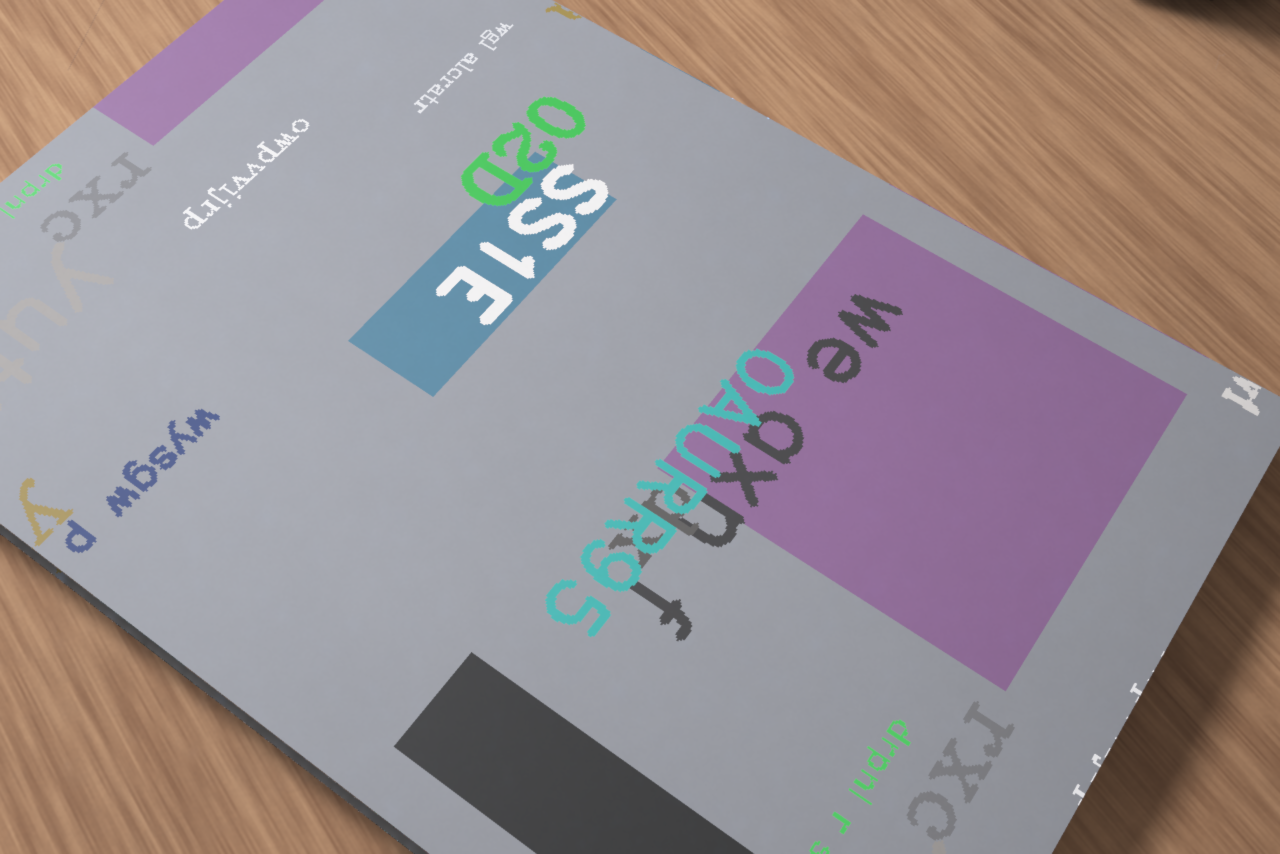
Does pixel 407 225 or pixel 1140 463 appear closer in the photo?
pixel 1140 463

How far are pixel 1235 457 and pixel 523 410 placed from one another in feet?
0.410

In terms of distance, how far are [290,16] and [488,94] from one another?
4.7 centimetres

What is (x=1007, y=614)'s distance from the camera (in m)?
0.234

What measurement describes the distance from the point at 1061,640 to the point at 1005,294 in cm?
6.8

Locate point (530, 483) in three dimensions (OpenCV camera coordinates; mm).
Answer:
(-19, 10, 244)

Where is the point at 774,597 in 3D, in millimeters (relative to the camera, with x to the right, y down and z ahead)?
(22, 28, 235)

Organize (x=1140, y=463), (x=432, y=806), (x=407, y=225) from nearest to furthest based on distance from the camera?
(x=432, y=806) → (x=1140, y=463) → (x=407, y=225)

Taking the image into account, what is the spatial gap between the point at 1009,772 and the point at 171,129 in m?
0.196

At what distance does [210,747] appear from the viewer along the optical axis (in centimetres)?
23.2

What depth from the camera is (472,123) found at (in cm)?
28.4

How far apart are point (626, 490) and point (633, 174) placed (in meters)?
0.069

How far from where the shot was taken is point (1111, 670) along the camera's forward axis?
23.0 centimetres

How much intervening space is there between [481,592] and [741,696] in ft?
0.149

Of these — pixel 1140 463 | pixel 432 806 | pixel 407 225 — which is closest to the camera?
pixel 432 806

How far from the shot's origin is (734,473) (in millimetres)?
246

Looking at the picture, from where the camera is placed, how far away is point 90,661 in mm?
239

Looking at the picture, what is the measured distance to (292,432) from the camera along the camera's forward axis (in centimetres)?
24.8

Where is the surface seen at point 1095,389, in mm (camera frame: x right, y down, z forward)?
(82, -7, 257)

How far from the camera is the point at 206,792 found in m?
0.228

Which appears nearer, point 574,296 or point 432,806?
point 432,806

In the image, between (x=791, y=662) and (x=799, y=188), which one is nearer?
(x=791, y=662)

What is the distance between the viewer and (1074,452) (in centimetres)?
25.0
